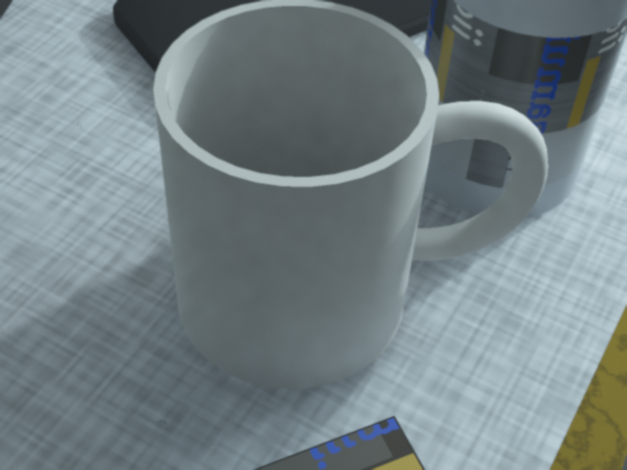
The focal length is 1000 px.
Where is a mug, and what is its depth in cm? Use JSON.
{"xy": [316, 240], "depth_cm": 24.3}
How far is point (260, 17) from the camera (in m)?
0.274
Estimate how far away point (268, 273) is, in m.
0.253
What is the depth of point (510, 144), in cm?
26.9
